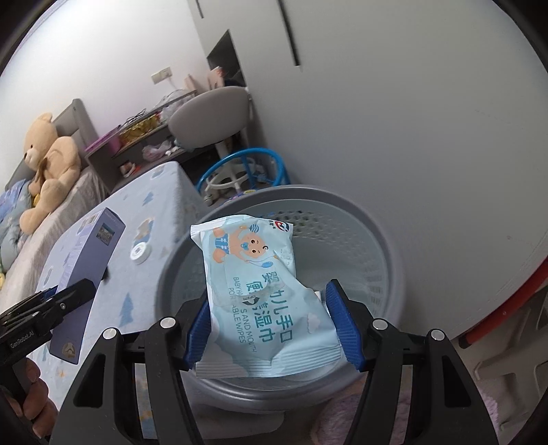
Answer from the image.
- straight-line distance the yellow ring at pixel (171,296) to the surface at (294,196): No yellow ring in this image.
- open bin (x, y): (343,233)
